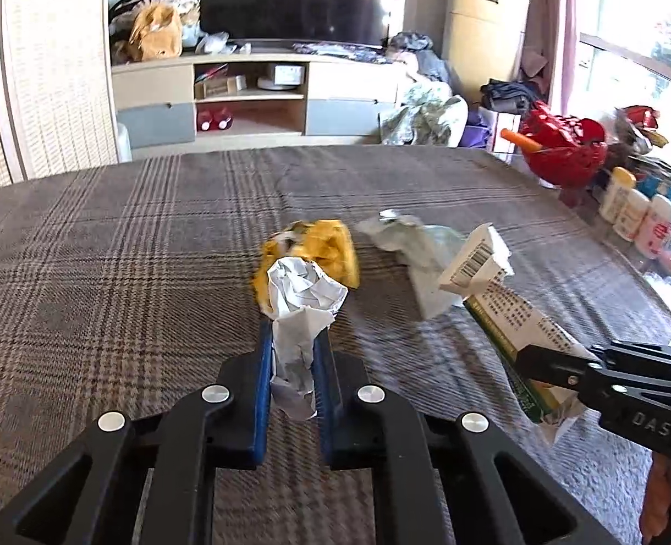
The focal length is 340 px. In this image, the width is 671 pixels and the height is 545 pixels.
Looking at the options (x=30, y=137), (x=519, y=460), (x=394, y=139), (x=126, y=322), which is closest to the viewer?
(x=519, y=460)

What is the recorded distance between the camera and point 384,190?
16.48 inches

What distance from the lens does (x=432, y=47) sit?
1.666m

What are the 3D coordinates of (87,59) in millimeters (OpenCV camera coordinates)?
(-634, -549, 570)

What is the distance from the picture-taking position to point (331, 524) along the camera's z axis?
0.450 ft

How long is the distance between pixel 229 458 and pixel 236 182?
0.373 m

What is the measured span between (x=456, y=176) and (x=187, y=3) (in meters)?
1.548

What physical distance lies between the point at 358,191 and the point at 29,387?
392 millimetres

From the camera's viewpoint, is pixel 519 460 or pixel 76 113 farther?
pixel 76 113

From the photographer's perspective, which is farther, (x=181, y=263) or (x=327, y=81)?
(x=327, y=81)

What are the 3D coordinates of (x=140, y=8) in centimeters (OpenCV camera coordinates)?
(-80.7, -112.9, 93.6)

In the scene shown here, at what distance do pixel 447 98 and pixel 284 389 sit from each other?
1.822 m

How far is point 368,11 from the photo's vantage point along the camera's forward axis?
1.490 meters

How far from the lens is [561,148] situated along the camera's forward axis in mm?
488

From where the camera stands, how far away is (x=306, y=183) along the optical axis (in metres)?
0.407

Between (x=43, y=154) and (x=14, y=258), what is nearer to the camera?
(x=14, y=258)

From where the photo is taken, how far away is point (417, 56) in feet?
5.227

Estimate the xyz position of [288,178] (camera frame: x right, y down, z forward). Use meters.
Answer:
(-0.058, -0.119, 0.414)

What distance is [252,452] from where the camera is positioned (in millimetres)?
64

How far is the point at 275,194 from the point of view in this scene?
0.376 m

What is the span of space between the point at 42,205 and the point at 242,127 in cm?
130.1

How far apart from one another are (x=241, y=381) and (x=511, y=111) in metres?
1.917

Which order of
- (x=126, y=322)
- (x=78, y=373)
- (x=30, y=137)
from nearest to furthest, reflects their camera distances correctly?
(x=78, y=373)
(x=126, y=322)
(x=30, y=137)
